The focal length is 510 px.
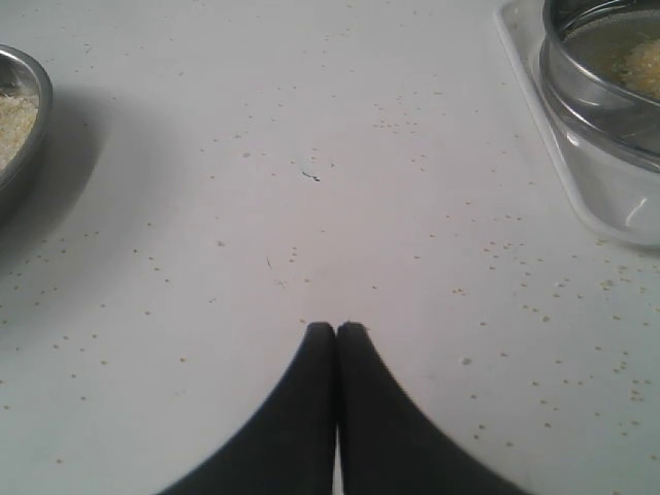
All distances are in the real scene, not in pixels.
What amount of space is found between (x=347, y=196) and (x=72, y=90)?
244 mm

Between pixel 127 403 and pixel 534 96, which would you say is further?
pixel 534 96

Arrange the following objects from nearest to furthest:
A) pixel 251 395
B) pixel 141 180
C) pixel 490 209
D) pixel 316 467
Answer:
1. pixel 316 467
2. pixel 251 395
3. pixel 490 209
4. pixel 141 180

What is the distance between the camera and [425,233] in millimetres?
288

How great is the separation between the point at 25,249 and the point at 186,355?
0.420ft

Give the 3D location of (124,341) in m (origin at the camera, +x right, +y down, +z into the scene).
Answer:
(-0.102, 0.058, 0.254)

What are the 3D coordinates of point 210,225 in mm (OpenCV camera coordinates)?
(-70, 0, 301)

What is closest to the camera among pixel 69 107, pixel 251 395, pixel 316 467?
pixel 316 467

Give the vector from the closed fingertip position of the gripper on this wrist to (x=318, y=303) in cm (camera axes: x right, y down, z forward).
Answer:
(-0.7, 0.9, 14.2)

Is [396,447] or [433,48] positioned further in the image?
[433,48]

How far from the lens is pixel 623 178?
30.3 centimetres

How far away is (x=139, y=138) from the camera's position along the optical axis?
35.7 cm

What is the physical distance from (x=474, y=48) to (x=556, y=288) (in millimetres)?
224

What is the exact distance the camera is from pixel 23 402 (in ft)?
0.778

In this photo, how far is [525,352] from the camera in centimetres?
23.8

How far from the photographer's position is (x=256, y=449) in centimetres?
6.9

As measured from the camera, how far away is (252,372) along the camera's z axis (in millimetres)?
239

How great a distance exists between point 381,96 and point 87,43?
26.4cm

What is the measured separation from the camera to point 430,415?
22.1cm

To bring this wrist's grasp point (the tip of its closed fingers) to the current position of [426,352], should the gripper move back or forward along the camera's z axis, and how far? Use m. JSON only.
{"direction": "forward", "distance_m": 0.121}

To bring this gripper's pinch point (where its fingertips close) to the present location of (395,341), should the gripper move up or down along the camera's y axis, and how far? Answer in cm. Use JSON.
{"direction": "down", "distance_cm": 2.5}

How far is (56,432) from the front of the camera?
227 millimetres

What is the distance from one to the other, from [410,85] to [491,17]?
117mm

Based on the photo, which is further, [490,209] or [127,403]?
[490,209]

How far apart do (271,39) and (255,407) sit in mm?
314

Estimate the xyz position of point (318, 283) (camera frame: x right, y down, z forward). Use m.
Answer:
(-0.006, 0.031, 0.270)

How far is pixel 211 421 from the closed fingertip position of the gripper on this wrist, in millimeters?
131
